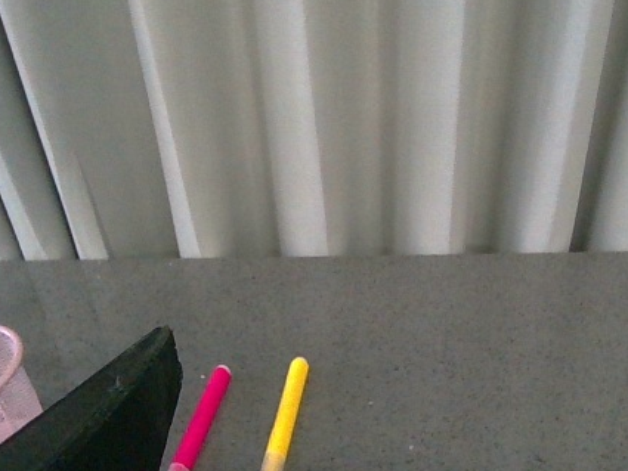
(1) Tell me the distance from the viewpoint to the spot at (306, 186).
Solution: ~63.3 centimeters
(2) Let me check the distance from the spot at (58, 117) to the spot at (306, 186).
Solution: ~25.4 centimeters
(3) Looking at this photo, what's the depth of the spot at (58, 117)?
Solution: ~59.4 centimeters
